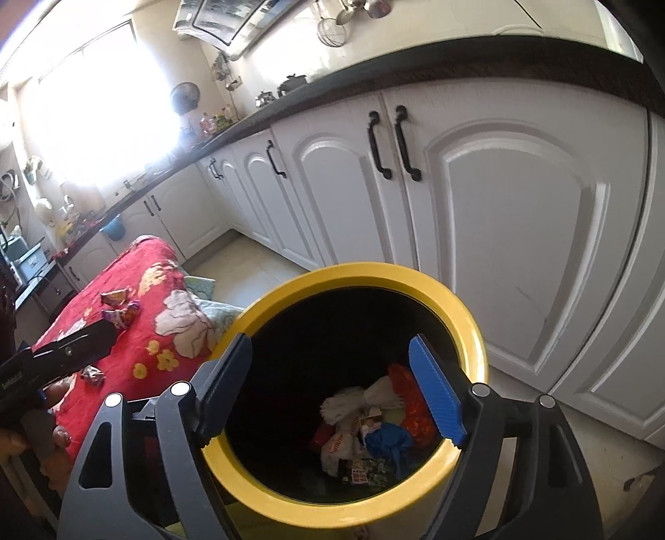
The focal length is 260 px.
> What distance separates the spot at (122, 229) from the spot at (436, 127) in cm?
181.8cm
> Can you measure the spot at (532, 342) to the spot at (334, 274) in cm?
41.3cm
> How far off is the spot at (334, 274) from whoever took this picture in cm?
30.7cm
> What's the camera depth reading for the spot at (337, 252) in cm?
77.9cm
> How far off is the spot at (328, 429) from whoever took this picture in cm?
35.1cm
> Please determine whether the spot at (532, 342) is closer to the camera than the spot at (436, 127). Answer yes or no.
no
